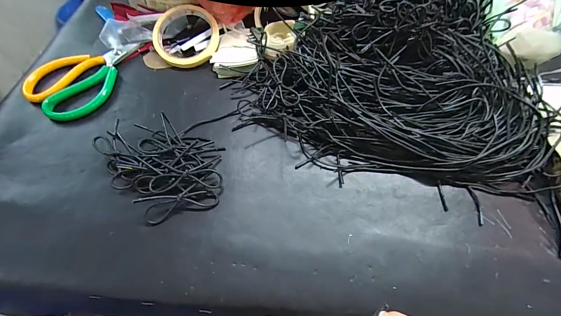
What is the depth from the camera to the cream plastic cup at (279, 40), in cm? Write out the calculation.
Edges: (274, 22), (274, 59)
Real size parallel to the image plane ≈ 5.3 cm
Apparent size = 59 − 22 = 37 px
Focal length ≈ 260 px
Distance = focal length × real size ÷ apparent size = 260 × 5.3 ÷ 37 = 37.2 cm
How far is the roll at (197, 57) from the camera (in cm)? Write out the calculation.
Edges: (151, 37), (220, 37)
Real size parallel to the image plane ≈ 9.9 cm
Apparent size = 220 − 151 = 69 px
Distance = focal length × real size ÷ apparent size = 260 × 9.9 ÷ 69 = 37.3 cm
